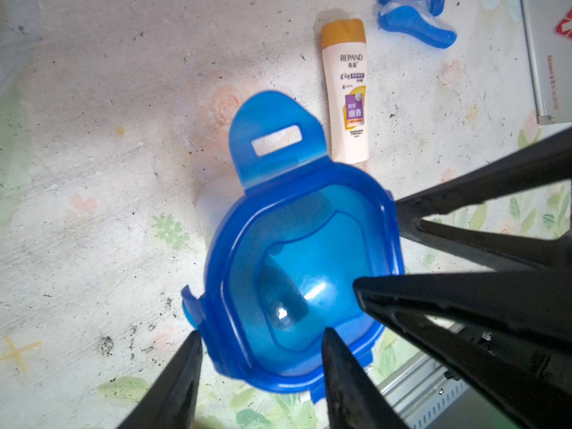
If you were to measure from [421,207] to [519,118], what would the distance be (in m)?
0.42

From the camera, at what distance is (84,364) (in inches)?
7.44

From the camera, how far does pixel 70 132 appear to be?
0.523 feet

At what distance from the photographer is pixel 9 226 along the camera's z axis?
15.3 centimetres

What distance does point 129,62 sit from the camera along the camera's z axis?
168 mm

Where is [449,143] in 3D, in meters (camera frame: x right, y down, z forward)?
(0.211, -0.087, 0.332)

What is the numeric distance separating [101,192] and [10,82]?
0.276 ft

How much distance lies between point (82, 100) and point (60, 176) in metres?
0.05

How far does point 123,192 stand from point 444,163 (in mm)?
373

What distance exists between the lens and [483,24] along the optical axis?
0.32 m

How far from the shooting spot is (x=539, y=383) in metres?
0.08

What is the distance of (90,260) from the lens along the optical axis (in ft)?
0.58

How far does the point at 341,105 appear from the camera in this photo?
22.7 cm

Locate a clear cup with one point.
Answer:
(211, 200)

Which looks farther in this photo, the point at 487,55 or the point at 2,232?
the point at 487,55

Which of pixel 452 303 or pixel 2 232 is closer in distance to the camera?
pixel 452 303

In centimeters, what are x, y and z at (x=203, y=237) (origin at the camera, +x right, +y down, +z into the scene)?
(-7.6, 1.9, 21.4)

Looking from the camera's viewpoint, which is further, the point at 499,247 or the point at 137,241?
the point at 137,241
